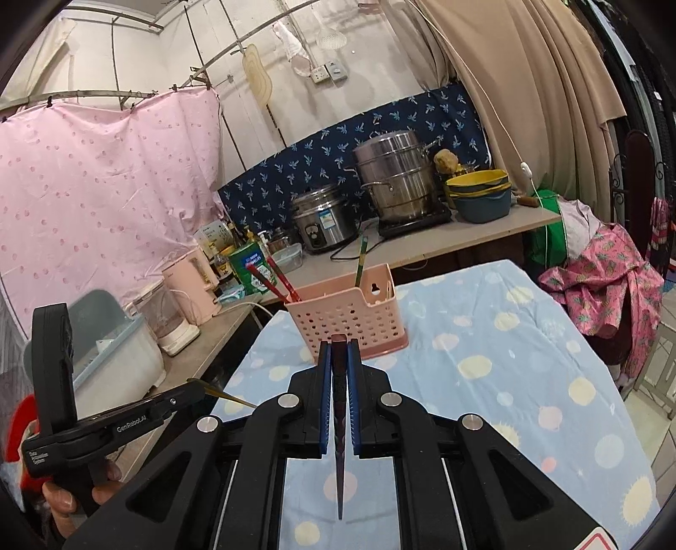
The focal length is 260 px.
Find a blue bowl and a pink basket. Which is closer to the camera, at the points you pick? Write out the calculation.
Blue bowl: pixel (491, 207), depth ≈ 71.4 cm
Pink basket: pixel (334, 306), depth ≈ 42.5 cm
Depths: 42.5 < 71.4
Closer to the camera: pink basket
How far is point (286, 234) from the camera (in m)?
1.277
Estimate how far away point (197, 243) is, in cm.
120.9
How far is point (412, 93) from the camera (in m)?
1.054
